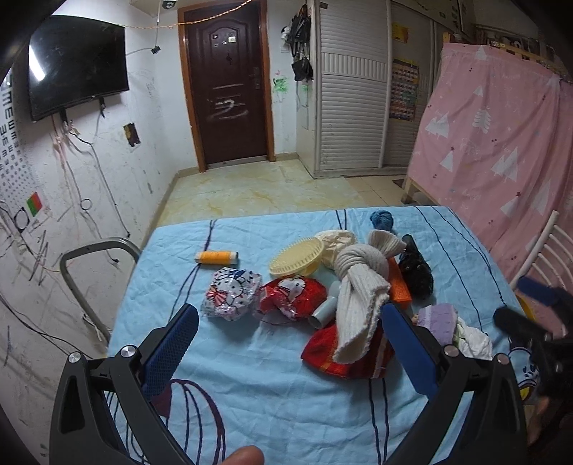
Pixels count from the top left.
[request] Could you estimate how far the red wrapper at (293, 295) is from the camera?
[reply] 211 mm
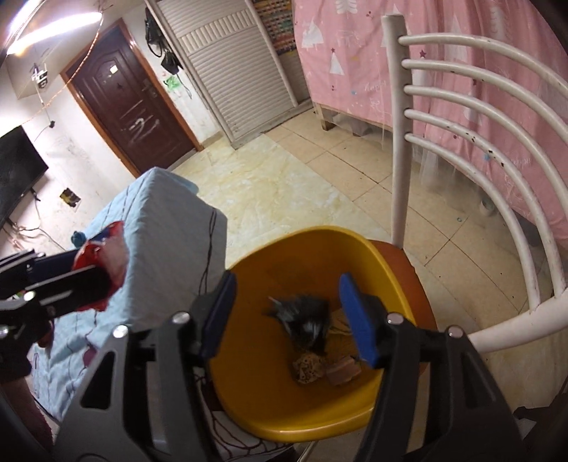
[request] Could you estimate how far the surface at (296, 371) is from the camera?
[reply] 324 mm
